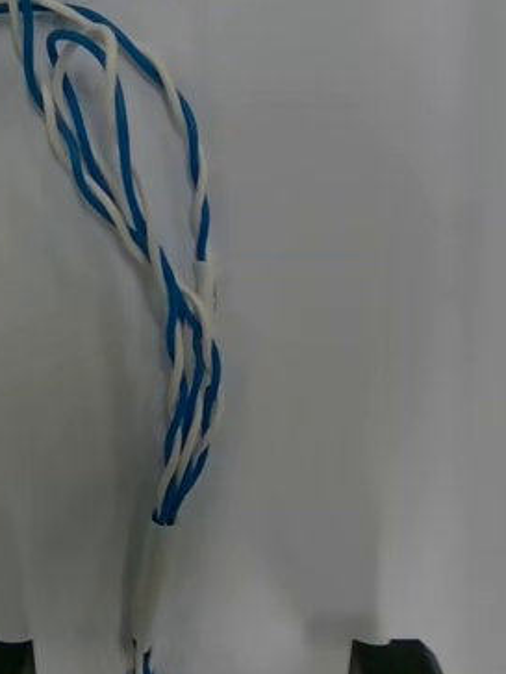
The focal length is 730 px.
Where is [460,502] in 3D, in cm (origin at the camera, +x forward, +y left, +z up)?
(11.2, -3.1, -2.4)

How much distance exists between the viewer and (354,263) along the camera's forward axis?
9.8 centimetres

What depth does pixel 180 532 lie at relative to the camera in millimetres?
108

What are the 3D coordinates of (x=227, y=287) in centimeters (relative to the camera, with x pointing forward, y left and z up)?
(9.7, 0.4, 0.7)

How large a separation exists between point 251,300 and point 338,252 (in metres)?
0.013

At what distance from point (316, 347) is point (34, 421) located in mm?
40

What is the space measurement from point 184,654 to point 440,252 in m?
0.072

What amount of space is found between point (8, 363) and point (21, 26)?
1.70 inches

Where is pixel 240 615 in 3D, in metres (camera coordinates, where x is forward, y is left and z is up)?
(0.114, 0.002, -0.043)

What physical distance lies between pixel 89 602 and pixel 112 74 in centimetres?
7.6

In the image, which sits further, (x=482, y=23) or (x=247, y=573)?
(x=247, y=573)

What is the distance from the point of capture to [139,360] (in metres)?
0.099

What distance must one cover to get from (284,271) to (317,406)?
0.020m

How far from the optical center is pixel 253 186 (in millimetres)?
93

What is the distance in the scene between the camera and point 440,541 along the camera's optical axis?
114 mm

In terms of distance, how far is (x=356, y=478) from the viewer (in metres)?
0.109

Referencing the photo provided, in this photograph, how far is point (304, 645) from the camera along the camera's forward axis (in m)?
0.117

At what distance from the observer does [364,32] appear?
89 mm

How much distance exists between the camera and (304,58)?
8.9cm
